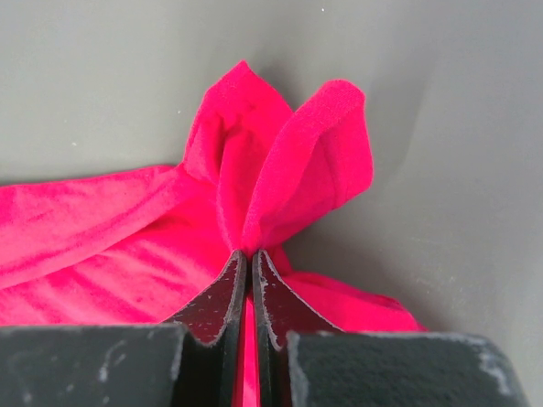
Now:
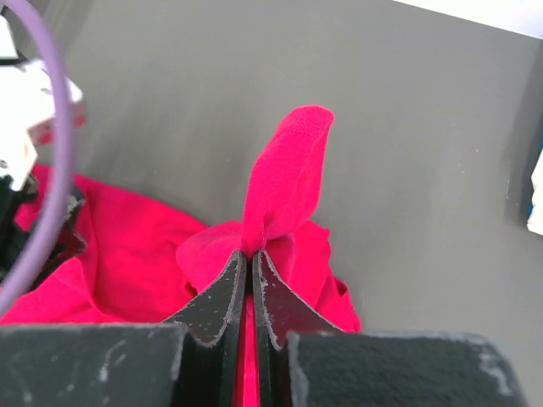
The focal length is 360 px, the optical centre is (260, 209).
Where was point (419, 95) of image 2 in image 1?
out of view
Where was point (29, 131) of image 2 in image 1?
moved
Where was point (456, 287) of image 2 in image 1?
out of view
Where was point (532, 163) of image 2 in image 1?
out of view
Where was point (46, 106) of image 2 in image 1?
out of view
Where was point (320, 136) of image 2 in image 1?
moved
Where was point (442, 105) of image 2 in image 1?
out of view
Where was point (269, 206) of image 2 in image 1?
moved
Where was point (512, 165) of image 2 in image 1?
out of view
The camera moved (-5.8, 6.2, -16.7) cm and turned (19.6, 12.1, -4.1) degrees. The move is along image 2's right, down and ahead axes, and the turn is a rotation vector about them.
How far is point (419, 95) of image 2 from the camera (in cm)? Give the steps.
Same point in image 1: out of view, so can't triangulate
Depth ≈ 38.3 cm
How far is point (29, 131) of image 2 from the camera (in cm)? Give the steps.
Same point in image 1: it moved, so can't triangulate
Depth ≈ 21.0 cm
